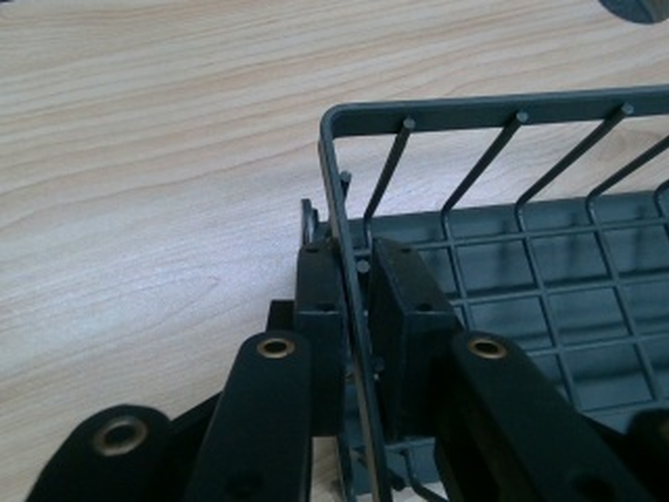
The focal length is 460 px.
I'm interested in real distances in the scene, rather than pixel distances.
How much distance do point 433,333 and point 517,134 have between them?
185 mm

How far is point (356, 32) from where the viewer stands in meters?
0.240

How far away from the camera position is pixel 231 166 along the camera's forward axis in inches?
8.14

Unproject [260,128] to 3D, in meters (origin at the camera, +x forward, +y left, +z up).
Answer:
(0.215, 0.036, 0.058)

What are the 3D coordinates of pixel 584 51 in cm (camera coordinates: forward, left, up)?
(25.3, -13.5, 10.9)

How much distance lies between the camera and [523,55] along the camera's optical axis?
0.248 meters

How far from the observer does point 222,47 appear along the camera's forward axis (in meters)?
0.227

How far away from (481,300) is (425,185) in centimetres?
6.1

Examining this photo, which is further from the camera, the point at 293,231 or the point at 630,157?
the point at 630,157

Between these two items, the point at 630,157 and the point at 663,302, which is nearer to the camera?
the point at 663,302

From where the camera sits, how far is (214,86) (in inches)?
8.64

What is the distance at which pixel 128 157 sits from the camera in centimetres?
20.2

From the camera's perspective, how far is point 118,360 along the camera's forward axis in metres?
0.173

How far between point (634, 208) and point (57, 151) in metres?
0.259

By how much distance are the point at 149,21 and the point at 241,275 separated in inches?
5.70

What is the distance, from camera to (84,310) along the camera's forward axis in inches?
7.00

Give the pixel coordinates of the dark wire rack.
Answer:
(538,304)
